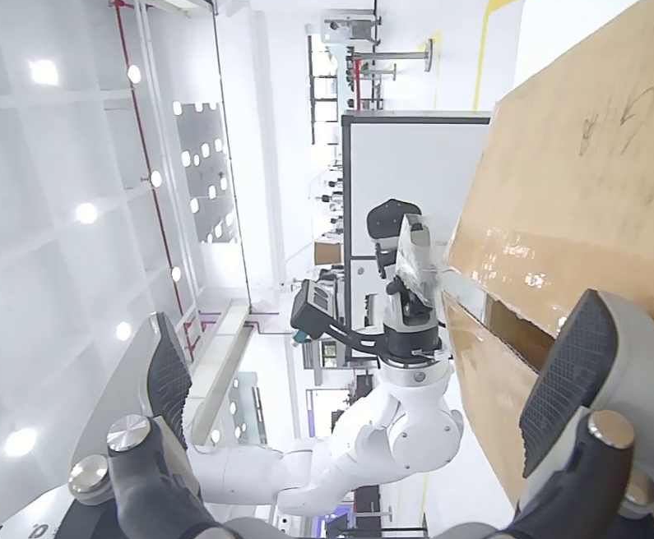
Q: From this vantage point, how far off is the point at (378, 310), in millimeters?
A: 1146 millimeters
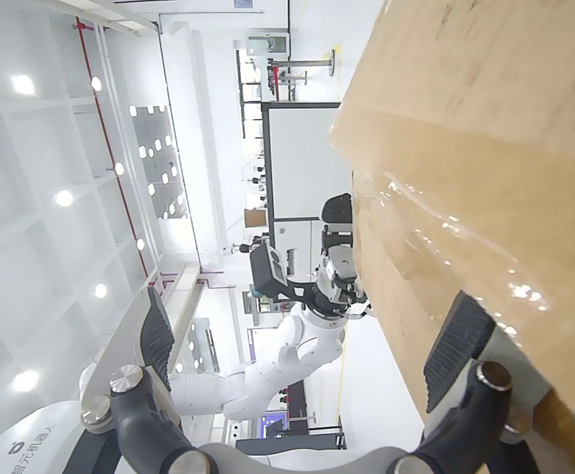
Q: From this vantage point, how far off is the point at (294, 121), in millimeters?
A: 921 millimeters
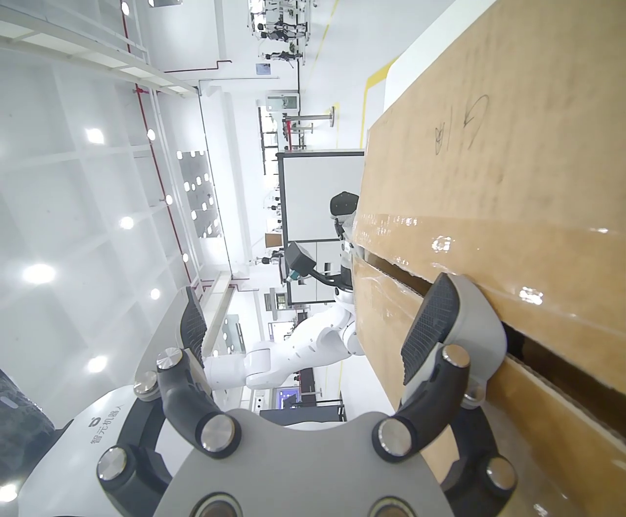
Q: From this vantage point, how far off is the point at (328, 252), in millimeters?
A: 1089 millimeters
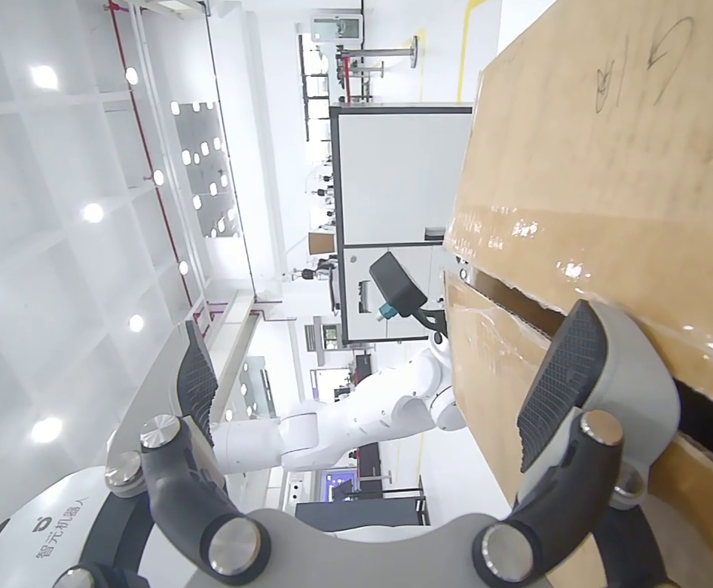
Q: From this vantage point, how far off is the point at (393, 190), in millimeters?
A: 969 millimeters
